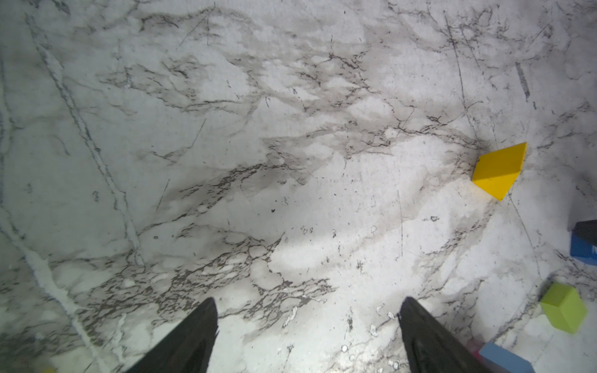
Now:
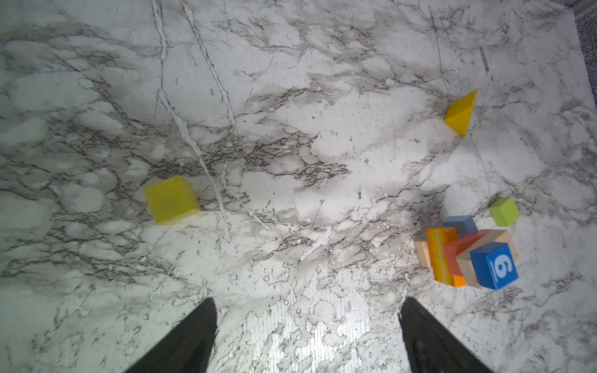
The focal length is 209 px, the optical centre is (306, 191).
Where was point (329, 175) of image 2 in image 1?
[301, 302]
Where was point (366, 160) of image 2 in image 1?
[359, 265]
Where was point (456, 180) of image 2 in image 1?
[493, 268]
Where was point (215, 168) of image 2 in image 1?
[102, 331]
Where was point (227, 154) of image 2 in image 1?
[125, 302]
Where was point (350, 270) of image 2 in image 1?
out of view
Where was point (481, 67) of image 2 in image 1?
[519, 92]
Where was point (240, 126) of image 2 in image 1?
[148, 247]
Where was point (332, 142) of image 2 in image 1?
[305, 245]
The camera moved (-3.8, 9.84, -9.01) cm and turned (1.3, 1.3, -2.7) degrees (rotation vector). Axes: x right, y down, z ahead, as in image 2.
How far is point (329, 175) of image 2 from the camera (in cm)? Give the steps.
In image 1: (301, 302)
Lens distortion: small, but non-square pixels can throw off triangulation
Depth ≈ 24.5 cm
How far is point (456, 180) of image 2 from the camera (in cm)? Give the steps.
In image 1: (493, 268)
Lens distortion: small
Corrected for the turn = (493, 268) rotated by (-1.3, -1.3, 2.7) degrees = (482, 280)
Shift in y = 280 − 180 = 100 px
Pixels from centre = 280 − 191 = 89 px
Depth = (focal length × move down − pixels from centre × move ahead) / shift = (209 × 9.84 − 89 × (-9.01)) / 100 = (2056.56 − (-801.89)) / 100 = 2858.45 / 100 = 28.6 cm
